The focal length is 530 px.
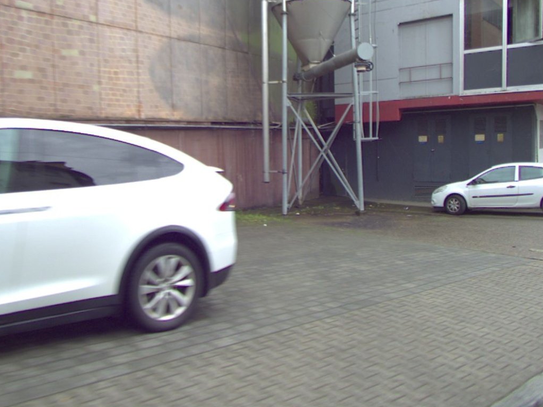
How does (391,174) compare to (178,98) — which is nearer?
(178,98)

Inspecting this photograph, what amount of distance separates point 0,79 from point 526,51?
14.9 meters

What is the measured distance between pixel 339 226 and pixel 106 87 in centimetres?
652

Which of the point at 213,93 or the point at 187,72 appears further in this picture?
the point at 213,93

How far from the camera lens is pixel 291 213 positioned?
1603 centimetres

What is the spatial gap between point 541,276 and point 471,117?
12.6 m

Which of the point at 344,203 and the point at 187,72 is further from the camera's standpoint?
the point at 344,203

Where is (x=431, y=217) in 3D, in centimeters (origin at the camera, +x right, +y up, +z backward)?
(440, -34, -1523)

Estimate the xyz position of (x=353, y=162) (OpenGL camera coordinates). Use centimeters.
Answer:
(320, 157, -2128)

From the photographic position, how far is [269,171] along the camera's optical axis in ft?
53.0

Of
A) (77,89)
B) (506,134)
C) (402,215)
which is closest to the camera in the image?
(77,89)

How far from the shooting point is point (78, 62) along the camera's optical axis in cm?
1183

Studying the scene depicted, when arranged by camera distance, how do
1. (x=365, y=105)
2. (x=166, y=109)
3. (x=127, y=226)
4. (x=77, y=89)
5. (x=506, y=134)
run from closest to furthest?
(x=127, y=226) → (x=77, y=89) → (x=166, y=109) → (x=506, y=134) → (x=365, y=105)

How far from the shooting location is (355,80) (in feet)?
64.5

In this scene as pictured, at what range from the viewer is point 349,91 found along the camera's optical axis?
16240mm

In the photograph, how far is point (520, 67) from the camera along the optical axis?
1689cm

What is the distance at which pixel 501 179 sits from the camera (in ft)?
52.5

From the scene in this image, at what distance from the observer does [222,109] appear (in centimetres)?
1631

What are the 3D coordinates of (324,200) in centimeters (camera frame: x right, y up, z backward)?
(193, 12, -1982)

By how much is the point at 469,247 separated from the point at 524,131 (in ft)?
32.5

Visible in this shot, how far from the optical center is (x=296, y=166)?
780 inches

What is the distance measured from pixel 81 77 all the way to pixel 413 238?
814cm

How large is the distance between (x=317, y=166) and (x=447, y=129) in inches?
199
